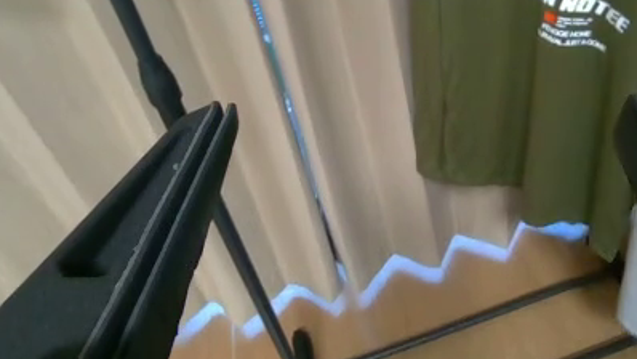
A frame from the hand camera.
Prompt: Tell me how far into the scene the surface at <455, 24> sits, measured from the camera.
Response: Maybe 60.2 centimeters.

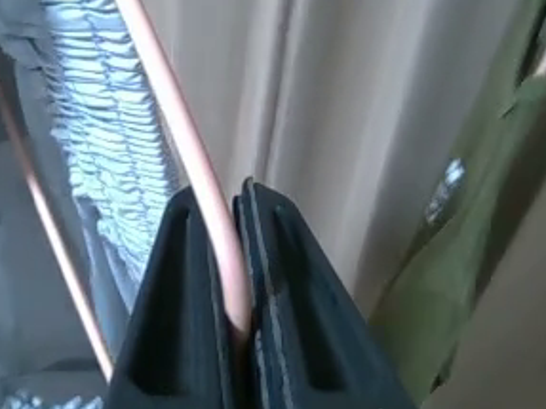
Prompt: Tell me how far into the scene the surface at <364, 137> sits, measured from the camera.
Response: Maybe 86.2 centimeters.

